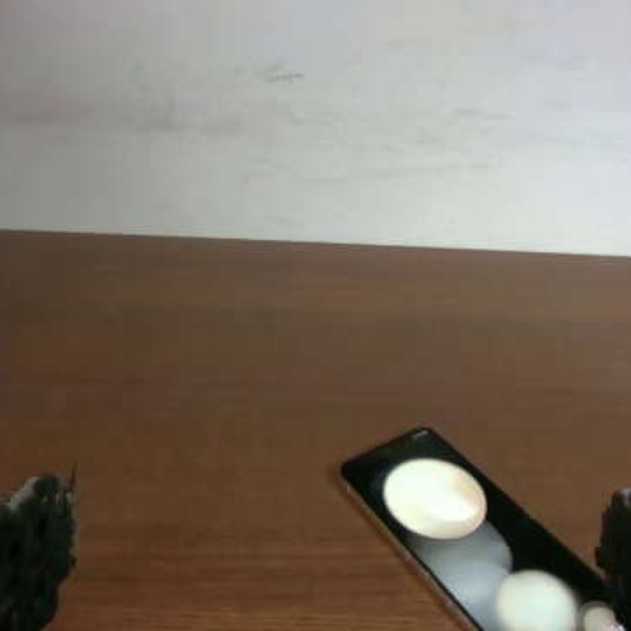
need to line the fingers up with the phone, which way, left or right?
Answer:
right
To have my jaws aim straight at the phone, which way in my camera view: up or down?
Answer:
down
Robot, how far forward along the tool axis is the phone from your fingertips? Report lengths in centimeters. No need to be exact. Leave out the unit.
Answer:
13
